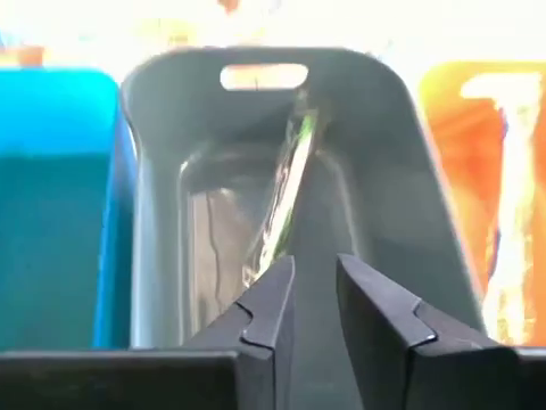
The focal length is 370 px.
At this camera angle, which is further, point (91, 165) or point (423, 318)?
point (91, 165)

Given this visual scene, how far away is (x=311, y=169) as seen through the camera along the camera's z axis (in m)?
0.250

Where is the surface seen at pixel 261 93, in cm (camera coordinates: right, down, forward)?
(-0.7, -6.4, 21.2)

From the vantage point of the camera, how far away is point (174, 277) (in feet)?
0.681

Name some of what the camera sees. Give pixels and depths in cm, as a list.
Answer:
- green toothbrush [281, 204]: 21.1 cm

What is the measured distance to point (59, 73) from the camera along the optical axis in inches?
7.46

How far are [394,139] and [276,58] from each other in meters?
0.076

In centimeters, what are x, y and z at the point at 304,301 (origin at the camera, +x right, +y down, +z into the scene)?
(1.8, 5.4, 20.8)

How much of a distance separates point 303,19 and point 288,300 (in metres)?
0.288

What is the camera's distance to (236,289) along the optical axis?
209 mm

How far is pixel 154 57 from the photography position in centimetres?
17.9

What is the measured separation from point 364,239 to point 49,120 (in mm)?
199

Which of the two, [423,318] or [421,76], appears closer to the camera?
[423,318]

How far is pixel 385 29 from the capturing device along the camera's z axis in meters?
0.306

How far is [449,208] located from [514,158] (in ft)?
0.285

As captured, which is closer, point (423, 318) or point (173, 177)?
point (423, 318)

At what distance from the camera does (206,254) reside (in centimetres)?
21.8

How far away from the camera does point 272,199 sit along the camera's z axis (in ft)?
0.745
